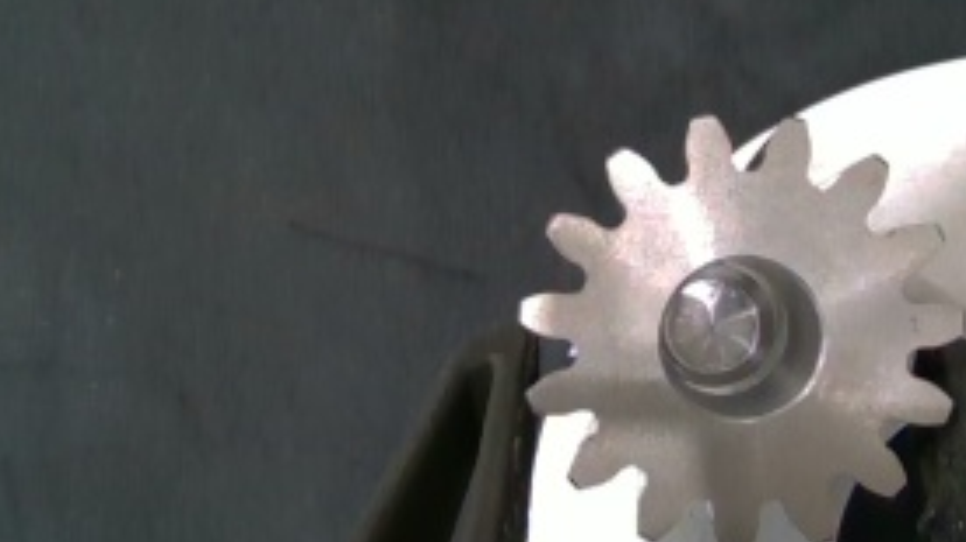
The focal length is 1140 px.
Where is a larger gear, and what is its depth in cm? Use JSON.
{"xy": [743, 326], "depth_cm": 10.9}
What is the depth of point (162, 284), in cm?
17.5
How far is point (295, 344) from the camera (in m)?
0.17
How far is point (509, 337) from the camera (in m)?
0.11
